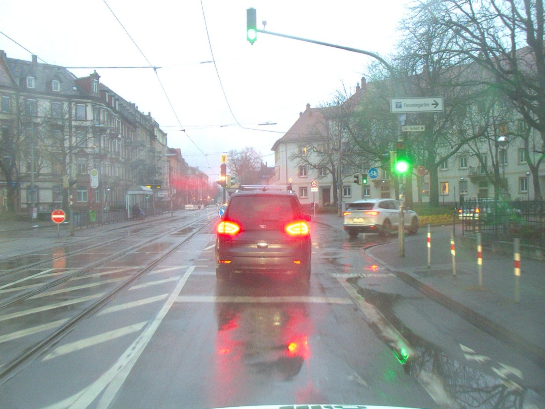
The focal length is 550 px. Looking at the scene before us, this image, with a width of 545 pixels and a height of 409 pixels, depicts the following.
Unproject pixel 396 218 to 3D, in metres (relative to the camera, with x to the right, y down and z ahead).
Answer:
(5.51, 0.60, 24.17)

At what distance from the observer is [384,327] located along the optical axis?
7.08 meters

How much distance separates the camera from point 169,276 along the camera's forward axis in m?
11.3

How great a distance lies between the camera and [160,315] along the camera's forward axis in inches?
294

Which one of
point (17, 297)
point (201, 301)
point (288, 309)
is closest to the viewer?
point (288, 309)

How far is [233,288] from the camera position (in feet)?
31.9

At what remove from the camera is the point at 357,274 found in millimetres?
11918

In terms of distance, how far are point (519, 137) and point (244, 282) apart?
57.2 meters

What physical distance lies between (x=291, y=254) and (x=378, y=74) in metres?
7.38

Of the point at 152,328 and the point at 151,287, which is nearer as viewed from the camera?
the point at 152,328

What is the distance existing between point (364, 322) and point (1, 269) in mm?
22866

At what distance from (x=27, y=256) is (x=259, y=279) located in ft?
64.5

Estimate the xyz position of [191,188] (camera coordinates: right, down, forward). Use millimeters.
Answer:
(-4101, -759, 27944)

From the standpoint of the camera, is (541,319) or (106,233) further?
(106,233)

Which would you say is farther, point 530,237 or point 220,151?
point 220,151

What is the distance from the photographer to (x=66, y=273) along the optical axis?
2659cm

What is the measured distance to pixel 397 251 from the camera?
54.1 feet

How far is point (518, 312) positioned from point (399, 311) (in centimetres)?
161

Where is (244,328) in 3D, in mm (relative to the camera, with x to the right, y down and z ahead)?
(-480, 2013, 9421)

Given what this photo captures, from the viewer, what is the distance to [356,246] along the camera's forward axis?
15583mm

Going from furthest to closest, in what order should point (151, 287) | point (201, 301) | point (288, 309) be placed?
point (151, 287), point (201, 301), point (288, 309)

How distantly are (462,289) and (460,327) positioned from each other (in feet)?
8.39

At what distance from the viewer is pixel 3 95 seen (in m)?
71.0
